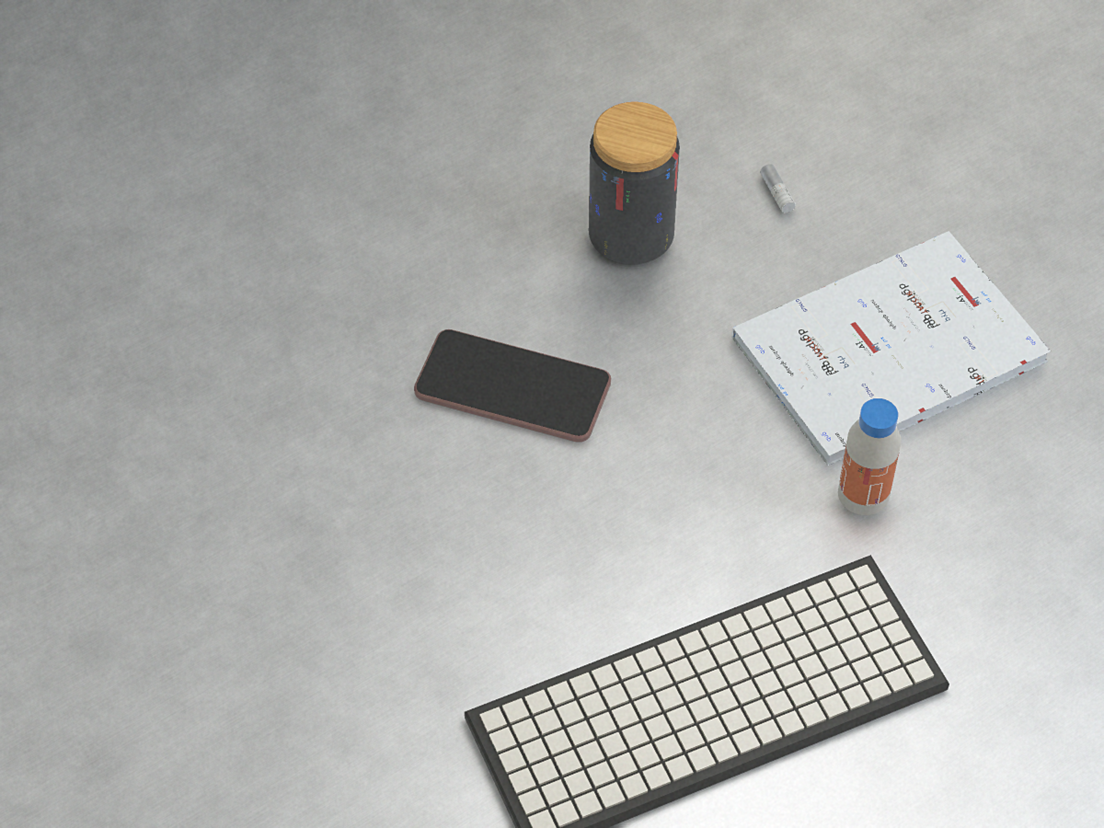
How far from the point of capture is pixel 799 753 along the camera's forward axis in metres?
1.74

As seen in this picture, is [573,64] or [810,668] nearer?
[810,668]

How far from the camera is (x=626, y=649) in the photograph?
1798 millimetres

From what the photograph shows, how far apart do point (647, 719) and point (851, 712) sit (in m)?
0.16

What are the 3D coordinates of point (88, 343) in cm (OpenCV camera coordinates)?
(-40.7, -6.2, 197.9)

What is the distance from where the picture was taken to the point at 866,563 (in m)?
1.83

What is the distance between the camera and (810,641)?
178.5 cm

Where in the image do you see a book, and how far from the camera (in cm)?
[890, 342], 195.6 cm

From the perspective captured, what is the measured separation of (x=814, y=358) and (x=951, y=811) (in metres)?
0.43

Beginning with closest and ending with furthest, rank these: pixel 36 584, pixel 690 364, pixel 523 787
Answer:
pixel 523 787 < pixel 36 584 < pixel 690 364

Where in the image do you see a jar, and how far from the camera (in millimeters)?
(633, 182), 1931 millimeters

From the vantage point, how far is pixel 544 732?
1.74 metres

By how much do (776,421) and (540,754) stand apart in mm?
382

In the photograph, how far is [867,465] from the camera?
181.4 cm

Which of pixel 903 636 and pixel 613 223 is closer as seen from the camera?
pixel 903 636

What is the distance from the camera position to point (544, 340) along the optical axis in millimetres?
1979

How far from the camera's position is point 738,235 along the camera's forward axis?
6.717 ft

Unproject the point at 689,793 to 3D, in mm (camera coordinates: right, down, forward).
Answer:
(105, 290, 1720)

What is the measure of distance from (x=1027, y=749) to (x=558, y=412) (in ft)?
1.58
